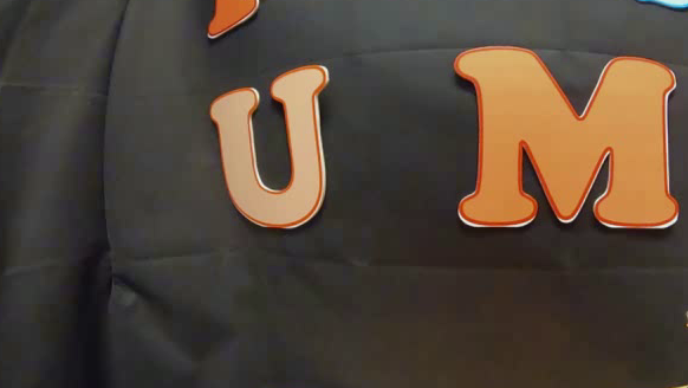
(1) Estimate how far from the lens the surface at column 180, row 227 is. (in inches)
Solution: 29.9 inches
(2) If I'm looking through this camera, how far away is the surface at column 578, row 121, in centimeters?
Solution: 48.2 centimeters
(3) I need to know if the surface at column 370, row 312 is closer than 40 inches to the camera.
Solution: yes
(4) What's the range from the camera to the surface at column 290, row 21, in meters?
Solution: 0.722 meters
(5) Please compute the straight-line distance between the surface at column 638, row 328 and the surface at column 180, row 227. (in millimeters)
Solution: 915 millimeters
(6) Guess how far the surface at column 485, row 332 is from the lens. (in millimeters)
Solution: 552 millimeters
